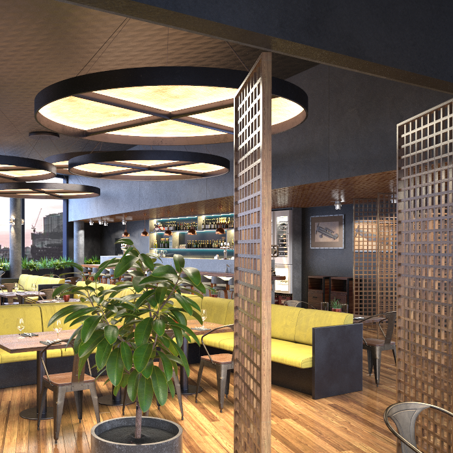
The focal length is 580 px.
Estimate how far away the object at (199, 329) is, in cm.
661.0
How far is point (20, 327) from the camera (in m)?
5.92
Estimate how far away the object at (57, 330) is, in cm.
582.6
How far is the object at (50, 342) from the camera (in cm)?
566.1
